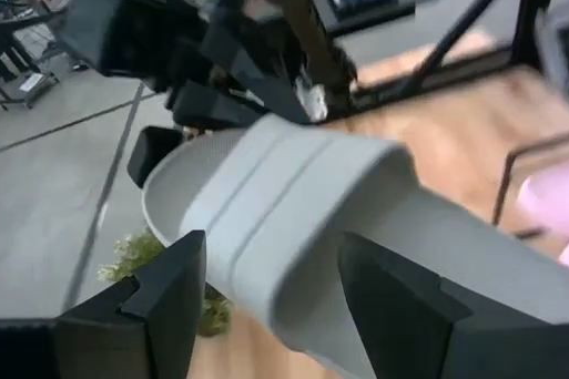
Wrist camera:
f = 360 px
In the pointing direction, the distance still to close between the jaws and the pink slide at (556, 190) is 26.7 cm.
The horizontal offset in the image from the tool tip to the pink slide at (556, 190) is 33.4 cm to the right.
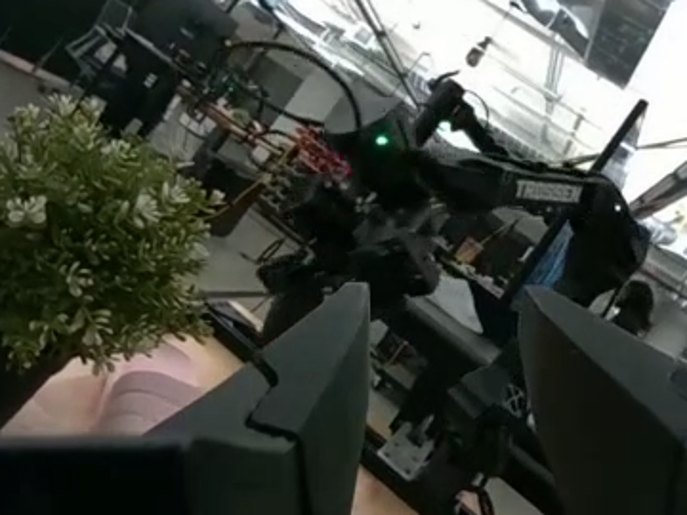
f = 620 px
In the pointing direction, the distance still to close between the jaws and the plant at (48, 216) is 22.3 cm.
The horizontal offset in the image from the tool tip to the plant at (48, 216) is 20.2 cm to the left.
